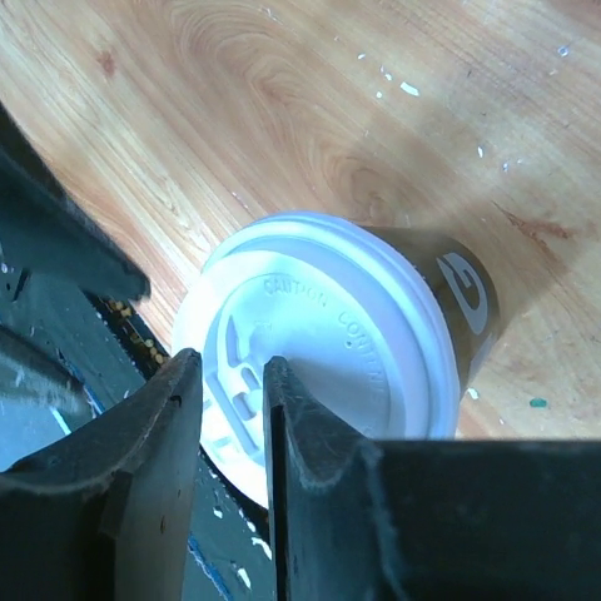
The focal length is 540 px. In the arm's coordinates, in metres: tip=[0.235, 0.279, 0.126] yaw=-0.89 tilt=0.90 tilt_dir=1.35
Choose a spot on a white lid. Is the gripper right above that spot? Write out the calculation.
White lid: at (307, 293)
Spot straight below the gripper: (239, 359)
Gap right in the picture: about 0.022 m
Gap up in the picture: about 0.021 m
Picture right, in the arm's axes = (cos(yaw), sin(yaw)) = (cos(-0.89), sin(-0.89)) = (0.629, -0.777)
Picture up, in the arm's axes = (-sin(yaw), cos(yaw)) = (0.777, 0.629)
Move = gap right * picture right + gap up * picture up = 0.022 * (0.629, -0.777) + 0.021 * (0.777, 0.629) = (0.030, -0.004) m
New position = tip + move = (0.235, 0.279) + (0.030, -0.004) = (0.265, 0.275) m
Length of the move = sqrt(0.030^2 + (-0.004)^2) = 0.030 m
Lined up (within 0.02 m)? 0.030 >= 0.02, so no
